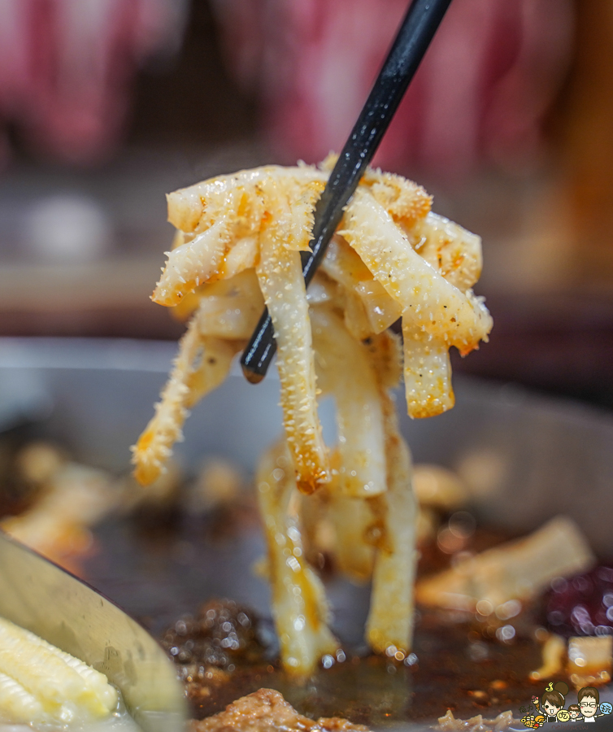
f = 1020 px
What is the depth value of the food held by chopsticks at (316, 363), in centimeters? 19.3 cm
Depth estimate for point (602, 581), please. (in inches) 8.9 in
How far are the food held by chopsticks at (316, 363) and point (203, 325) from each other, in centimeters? 2.3 cm
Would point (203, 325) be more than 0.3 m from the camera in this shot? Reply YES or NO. NO
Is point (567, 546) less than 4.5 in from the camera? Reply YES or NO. NO
